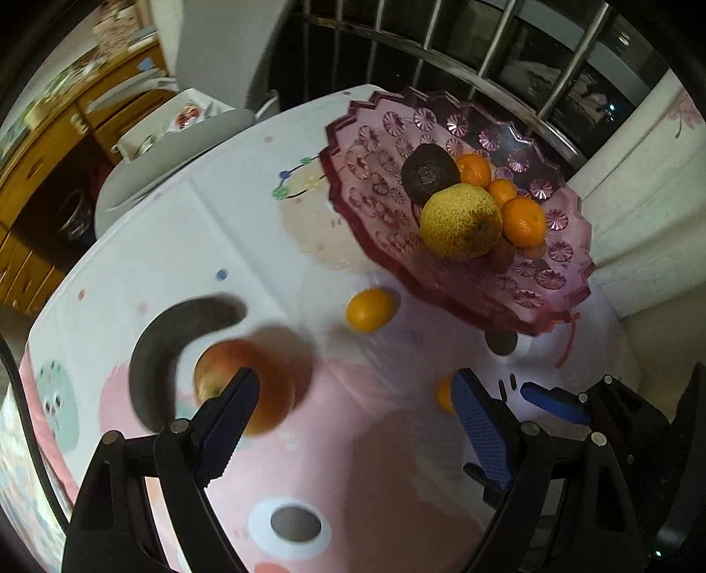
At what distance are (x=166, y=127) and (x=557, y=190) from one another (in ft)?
2.760

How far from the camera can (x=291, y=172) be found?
0.846 feet

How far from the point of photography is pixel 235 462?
0.171m

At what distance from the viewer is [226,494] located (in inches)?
6.31

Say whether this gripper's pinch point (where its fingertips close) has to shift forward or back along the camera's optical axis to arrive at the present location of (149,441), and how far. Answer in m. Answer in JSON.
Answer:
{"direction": "back", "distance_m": 0.069}

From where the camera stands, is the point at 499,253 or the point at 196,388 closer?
the point at 196,388

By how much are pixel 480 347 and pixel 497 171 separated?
208 millimetres

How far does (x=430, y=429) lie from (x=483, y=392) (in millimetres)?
126

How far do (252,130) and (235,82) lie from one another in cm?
19.2

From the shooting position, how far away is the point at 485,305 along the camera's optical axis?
6.58 inches

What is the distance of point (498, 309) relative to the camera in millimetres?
166

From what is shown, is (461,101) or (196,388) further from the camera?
(461,101)

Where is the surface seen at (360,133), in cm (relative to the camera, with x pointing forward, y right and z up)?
(21.7, 0.8, 15.2)

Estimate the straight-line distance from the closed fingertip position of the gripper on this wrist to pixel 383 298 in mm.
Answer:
79

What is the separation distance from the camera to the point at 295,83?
0.607 meters

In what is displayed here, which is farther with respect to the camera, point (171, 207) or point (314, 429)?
point (171, 207)

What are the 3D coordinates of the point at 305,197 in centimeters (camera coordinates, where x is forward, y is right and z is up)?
(24.9, -4.5, 9.9)

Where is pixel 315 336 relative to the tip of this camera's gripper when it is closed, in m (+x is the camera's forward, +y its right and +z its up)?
(0.078, -0.028, 0.006)

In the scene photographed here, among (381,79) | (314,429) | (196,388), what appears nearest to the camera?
(196,388)

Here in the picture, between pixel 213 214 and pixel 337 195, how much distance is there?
145 mm

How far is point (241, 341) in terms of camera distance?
0.159 m

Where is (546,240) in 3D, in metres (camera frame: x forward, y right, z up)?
(0.221, 0.200, 0.060)

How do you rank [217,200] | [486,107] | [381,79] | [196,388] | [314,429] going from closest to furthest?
[196,388]
[314,429]
[217,200]
[486,107]
[381,79]

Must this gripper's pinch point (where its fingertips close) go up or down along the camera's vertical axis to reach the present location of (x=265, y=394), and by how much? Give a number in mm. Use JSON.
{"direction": "down", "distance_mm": 21}

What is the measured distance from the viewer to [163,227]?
22.6cm

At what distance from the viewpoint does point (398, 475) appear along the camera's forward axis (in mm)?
179

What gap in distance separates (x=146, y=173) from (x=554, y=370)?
499 millimetres
